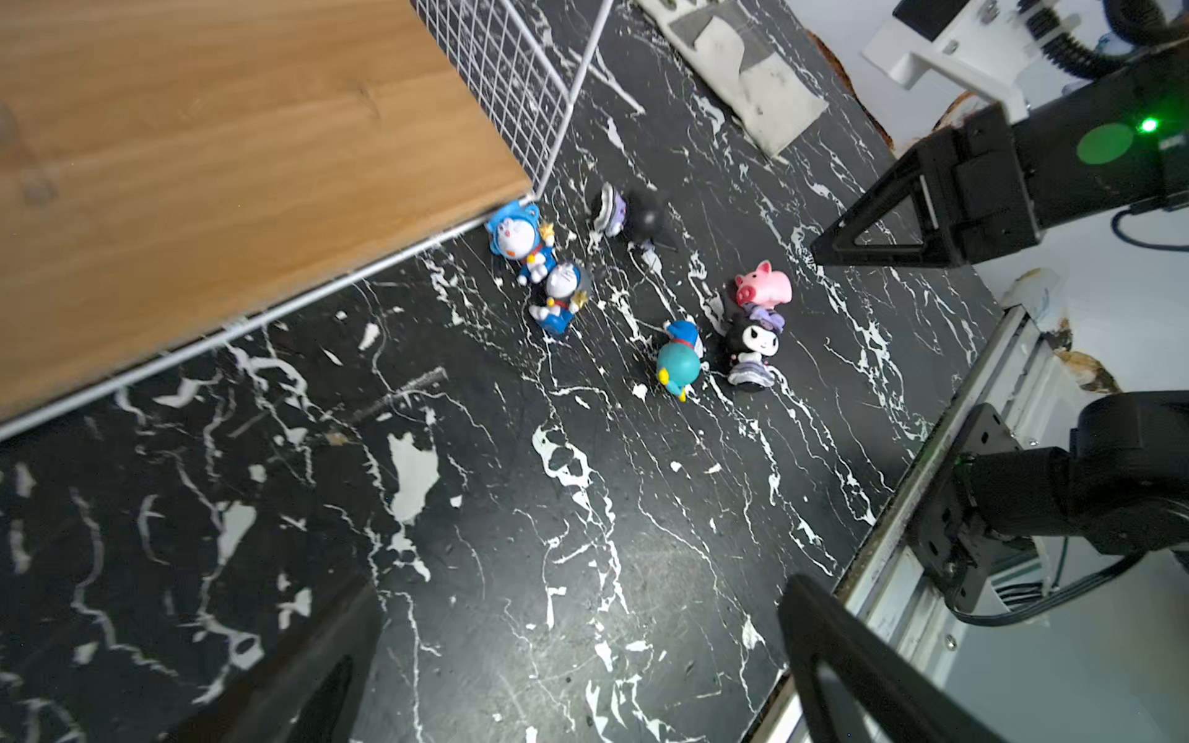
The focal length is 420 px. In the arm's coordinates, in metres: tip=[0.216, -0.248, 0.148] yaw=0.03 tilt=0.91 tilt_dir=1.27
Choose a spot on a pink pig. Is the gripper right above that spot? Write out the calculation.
Pink pig: pixel (765, 287)
Going straight down, the gripper lands at: (478, 564)
Gap right in the image ≈ 0.192 m
Gap up in the image ≈ 0.175 m
Image right, in the arm's axes = (cos(yaw), sin(yaw)) = (cos(0.03), sin(0.03)) = (1.000, 0.030)
Image up, in the arm's axes = (-sin(yaw), cos(yaw)) = (-0.030, 1.000)
Move = gap right × image right + gap up × image up = 0.192 × (1.000, 0.030) + 0.175 × (-0.030, 1.000) = (0.187, 0.181) m
Goal = tip + move = (0.216, -0.248) + (0.187, 0.181) = (0.403, -0.067) m
Distance to move = √(0.187² + 0.181²) = 0.260 m
Lined up (within 0.02 m)? 0.260 ≥ 0.02, so no
